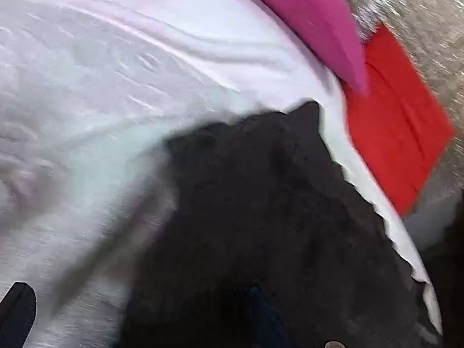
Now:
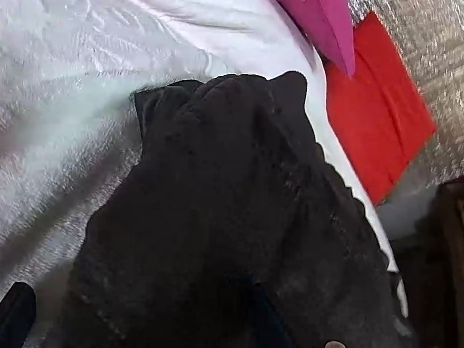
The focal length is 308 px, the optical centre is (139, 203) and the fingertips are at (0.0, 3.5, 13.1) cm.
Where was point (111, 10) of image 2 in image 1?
[137, 58]
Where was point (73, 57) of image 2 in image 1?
[108, 108]
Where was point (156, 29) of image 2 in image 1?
[180, 72]
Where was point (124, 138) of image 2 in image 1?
[159, 181]
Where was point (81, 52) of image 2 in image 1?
[115, 102]
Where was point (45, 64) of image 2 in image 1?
[84, 117]
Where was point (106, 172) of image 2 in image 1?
[146, 213]
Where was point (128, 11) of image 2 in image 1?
[152, 56]
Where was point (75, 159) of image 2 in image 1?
[119, 203]
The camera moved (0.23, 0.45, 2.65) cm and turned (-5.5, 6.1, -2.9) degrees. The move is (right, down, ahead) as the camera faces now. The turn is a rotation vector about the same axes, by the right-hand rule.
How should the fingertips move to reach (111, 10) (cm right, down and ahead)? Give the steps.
Match in image 1: (137, 58)
Lens distortion: too large to triangulate
Estimated depth ≈ 24.8 cm
Right of the camera ≈ -2.6 cm
Down from the camera ≈ -18.2 cm
From the fingertips = (right, down, depth) - fingertips = (-2.6, -18.2, 24.8) - (0.0, 3.5, 13.1) = (-2.6, -21.7, 11.7) cm
Is that point where the fingertips would close? no
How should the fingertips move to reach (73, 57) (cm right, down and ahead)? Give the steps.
Match in image 1: (108, 108)
Lens distortion: too large to triangulate
Estimated depth ≈ 18.9 cm
Right of the camera ≈ -4.5 cm
Down from the camera ≈ -10.0 cm
From the fingertips = (right, down, depth) - fingertips = (-4.5, -10.0, 18.9) - (0.0, 3.5, 13.1) = (-4.5, -13.5, 5.8) cm
Is that point where the fingertips would close? no
